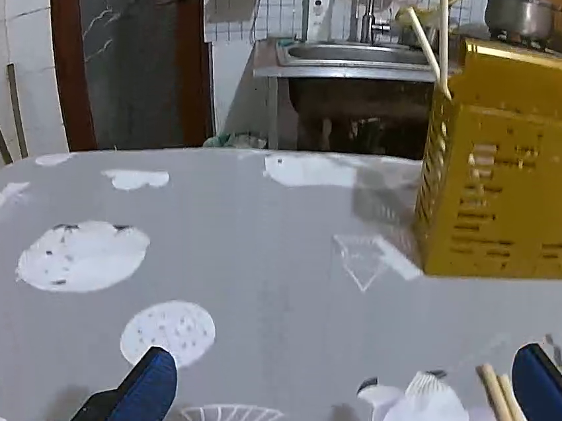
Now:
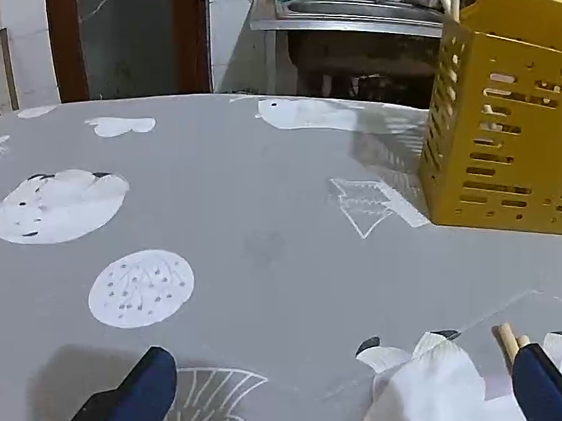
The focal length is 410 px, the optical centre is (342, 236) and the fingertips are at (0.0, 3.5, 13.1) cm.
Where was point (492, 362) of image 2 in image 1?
[475, 397]
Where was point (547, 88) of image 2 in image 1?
[526, 152]
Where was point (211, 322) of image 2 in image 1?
[232, 367]
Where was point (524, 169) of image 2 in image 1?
[507, 224]
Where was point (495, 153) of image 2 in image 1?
[480, 211]
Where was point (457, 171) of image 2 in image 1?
[446, 228]
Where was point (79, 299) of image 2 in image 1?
[110, 344]
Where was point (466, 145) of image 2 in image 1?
[453, 204]
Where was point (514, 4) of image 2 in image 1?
[497, 70]
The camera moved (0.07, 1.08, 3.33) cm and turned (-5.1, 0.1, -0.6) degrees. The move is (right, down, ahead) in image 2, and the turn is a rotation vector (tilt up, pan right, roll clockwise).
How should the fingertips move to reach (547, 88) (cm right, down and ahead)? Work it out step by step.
In image 1: (526, 152)
Lens distortion: too large to triangulate
Estimated depth ≈ 20.7 cm
Right of the camera ≈ 12.0 cm
Down from the camera ≈ -8.6 cm
Offset = (right, down, depth) - fingertips = (12.0, -8.6, 20.7) - (0.0, 3.5, 13.1) = (12.0, -12.1, 7.6) cm
Would the fingertips close on that exact spot? no
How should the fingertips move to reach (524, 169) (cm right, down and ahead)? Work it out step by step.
In image 1: (507, 224)
Lens distortion: too large to triangulate
Estimated depth ≈ 24.1 cm
Right of the camera ≈ 11.7 cm
Down from the camera ≈ -4.2 cm
Offset = (right, down, depth) - fingertips = (11.7, -4.2, 24.1) - (0.0, 3.5, 13.1) = (11.7, -7.7, 11.0) cm
Would the fingertips close on that exact spot? no
